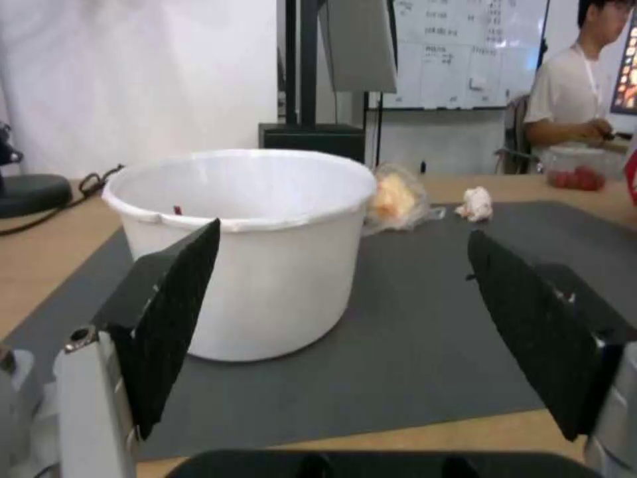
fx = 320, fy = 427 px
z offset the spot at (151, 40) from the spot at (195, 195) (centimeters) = 30
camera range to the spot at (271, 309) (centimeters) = 22
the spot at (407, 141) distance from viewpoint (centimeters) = 324
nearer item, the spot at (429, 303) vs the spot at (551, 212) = spot at (429, 303)
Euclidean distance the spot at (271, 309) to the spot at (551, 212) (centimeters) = 57
